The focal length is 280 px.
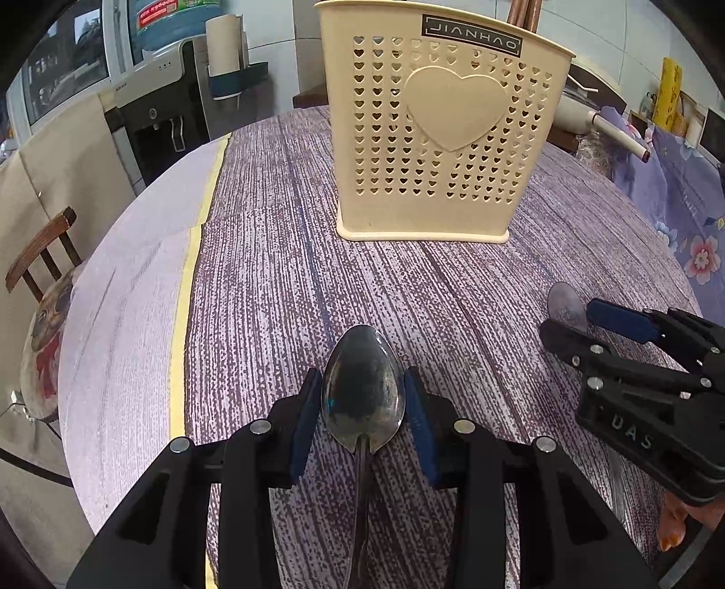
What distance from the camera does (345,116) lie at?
11.9cm

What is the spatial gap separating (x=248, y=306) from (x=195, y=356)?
44 millimetres

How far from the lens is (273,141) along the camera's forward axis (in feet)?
1.05

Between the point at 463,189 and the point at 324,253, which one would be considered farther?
the point at 324,253

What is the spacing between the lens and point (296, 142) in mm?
310

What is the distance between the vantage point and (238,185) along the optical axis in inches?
9.73

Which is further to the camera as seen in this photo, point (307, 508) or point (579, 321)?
point (579, 321)

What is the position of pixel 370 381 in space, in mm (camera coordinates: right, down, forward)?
(3, 33, 114)

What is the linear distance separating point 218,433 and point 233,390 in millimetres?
24

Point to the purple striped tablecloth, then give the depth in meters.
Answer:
[281, 290], 0.162 meters

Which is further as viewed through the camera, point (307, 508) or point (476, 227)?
point (476, 227)

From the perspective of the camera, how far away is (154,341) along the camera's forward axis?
138 mm

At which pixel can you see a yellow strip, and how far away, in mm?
(186, 290), 163 mm

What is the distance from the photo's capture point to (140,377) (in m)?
0.12

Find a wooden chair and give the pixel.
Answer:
[41,253]

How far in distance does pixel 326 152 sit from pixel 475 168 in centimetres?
20.3

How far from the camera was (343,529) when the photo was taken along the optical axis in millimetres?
87

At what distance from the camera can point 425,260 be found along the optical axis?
17.7 cm

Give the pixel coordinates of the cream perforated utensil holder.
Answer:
(439, 135)

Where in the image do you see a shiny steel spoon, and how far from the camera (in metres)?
(362, 394), 0.112 metres

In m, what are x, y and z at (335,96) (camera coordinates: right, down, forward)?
(-0.014, -0.104, 0.110)
